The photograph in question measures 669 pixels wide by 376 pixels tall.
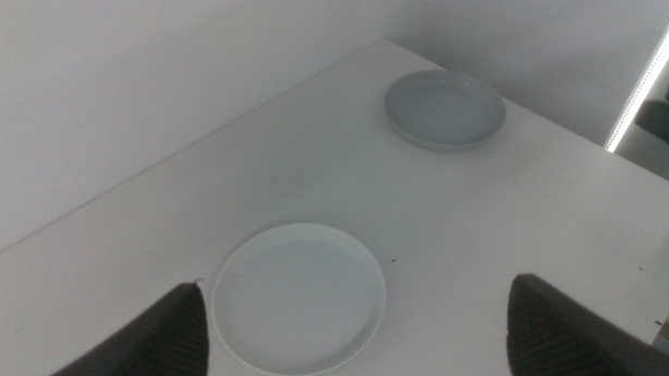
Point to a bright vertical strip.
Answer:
[646,81]

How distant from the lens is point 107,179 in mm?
659

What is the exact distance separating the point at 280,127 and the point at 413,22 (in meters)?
0.39

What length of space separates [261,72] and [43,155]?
1.048 ft

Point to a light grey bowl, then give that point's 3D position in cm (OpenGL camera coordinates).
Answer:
[444, 107], at (17.1, 12.5, -77.0)

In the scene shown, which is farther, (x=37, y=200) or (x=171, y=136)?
(x=171, y=136)

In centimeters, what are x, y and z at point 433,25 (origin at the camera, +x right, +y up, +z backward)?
(19.4, 31.8, -97.2)

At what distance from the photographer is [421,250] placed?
1.976 feet

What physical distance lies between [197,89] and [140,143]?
106mm

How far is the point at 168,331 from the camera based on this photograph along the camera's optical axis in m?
0.10

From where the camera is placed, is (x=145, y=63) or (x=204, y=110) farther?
(x=204, y=110)

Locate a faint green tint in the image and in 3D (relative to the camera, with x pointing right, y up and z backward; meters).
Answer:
[296,298], at (-0.043, -0.127, -0.566)

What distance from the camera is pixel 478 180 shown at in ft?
2.20

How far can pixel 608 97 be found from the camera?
80.6 centimetres

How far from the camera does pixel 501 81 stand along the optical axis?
3.053 ft

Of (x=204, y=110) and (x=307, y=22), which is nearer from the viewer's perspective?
(x=204, y=110)

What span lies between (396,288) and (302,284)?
0.11 m

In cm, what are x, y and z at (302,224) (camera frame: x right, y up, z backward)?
(-4.1, -4.6, -62.3)

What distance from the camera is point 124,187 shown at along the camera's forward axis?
691 mm

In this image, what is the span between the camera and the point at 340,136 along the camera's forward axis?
2.464 ft
